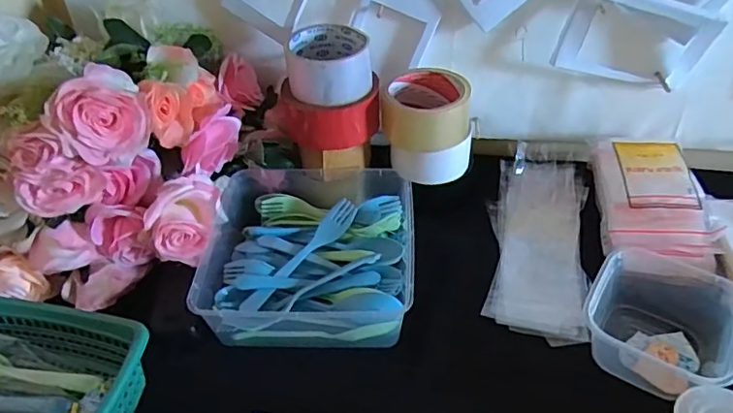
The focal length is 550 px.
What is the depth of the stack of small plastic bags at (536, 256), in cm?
58.4
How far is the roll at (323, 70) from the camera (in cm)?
57.9
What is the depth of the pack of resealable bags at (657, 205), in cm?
58.2
